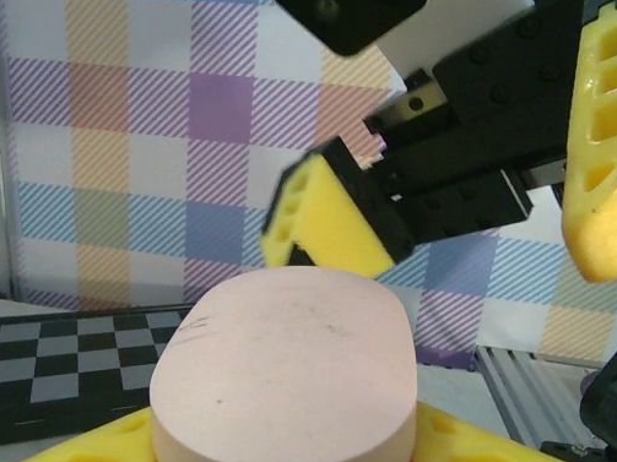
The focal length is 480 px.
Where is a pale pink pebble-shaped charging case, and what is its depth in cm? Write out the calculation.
Position in the image: (285, 380)
Edge pixels: (151, 406), (415, 406)
Size in the image = 415 − 151 = 264 px
Physical size ≈ 3.4 cm
Distance from the camera = focal length × physical size / size in the image = 480 × 3.4 / 264 = 6.2 cm
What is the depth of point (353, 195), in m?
0.196
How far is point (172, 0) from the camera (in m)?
0.622
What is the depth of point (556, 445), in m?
0.476
